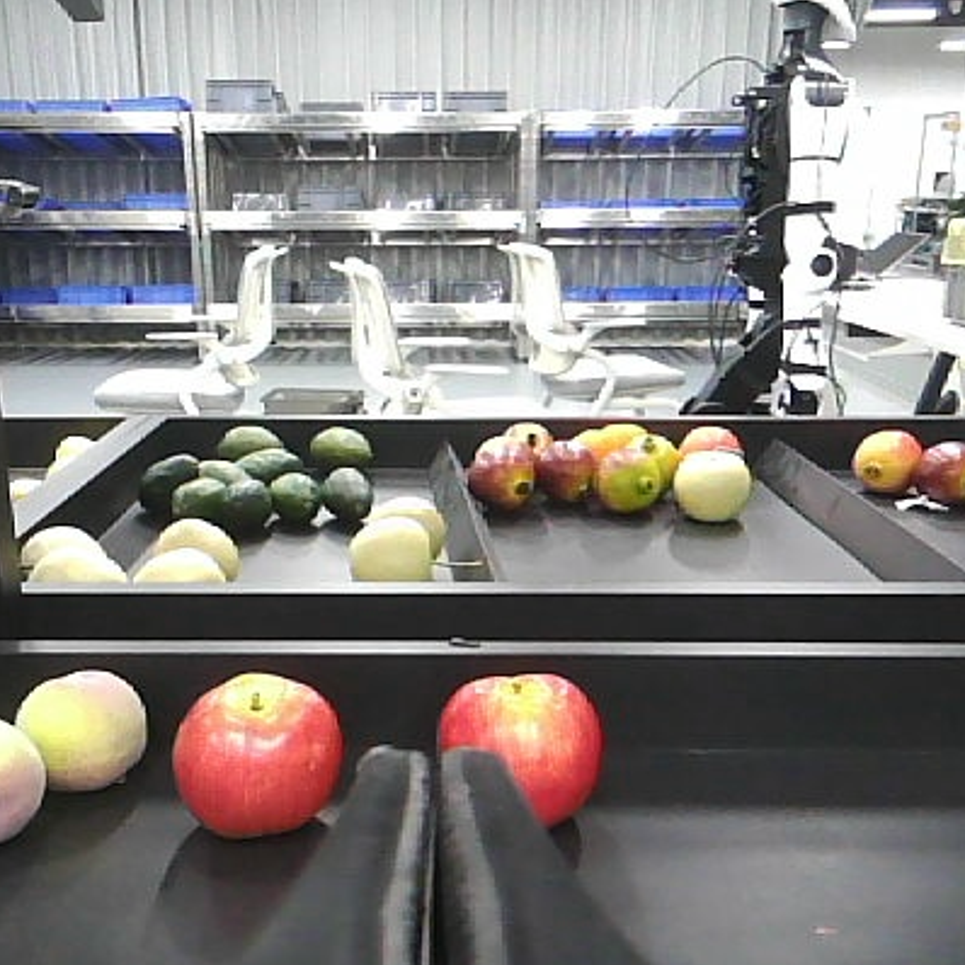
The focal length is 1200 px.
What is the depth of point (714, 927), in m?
0.622
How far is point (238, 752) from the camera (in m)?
0.671
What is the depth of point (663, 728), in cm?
81.5
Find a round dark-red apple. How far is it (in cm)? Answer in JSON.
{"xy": [260, 745], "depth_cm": 67.3}
